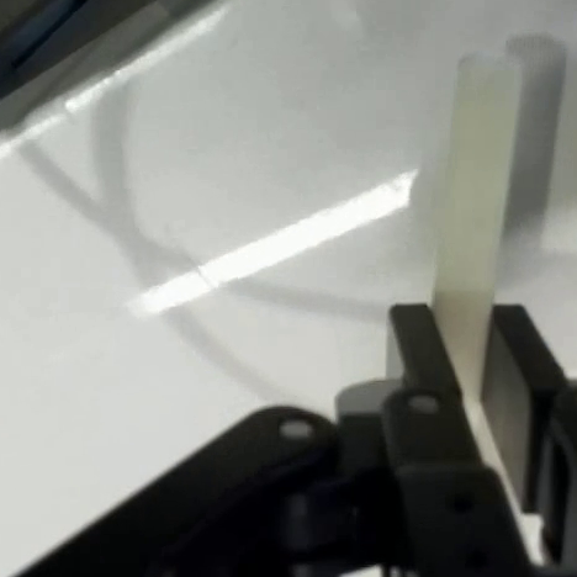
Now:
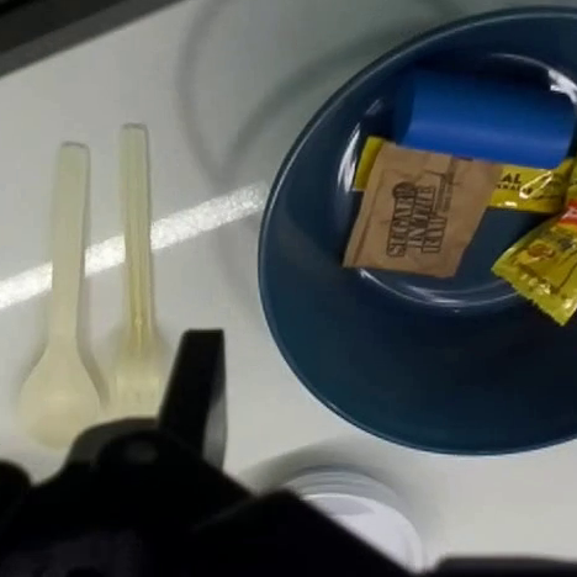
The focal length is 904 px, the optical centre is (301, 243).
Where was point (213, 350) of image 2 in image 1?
on the gripper
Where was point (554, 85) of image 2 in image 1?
out of view
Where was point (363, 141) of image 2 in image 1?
out of view
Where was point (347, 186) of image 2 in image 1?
out of view
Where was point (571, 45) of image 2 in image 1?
out of view
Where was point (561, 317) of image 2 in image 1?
out of view
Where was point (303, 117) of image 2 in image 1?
out of view
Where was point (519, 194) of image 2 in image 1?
out of view
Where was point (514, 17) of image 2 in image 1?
out of view
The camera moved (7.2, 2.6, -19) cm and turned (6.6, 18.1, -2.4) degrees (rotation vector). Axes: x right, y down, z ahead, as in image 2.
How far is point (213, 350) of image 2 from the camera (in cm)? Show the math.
In image 1: it moves with the camera, so can't triangulate
Depth by eye: about 14.8 cm
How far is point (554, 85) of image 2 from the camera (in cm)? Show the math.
In image 1: out of view, so can't triangulate
Depth by eye: about 34.4 cm
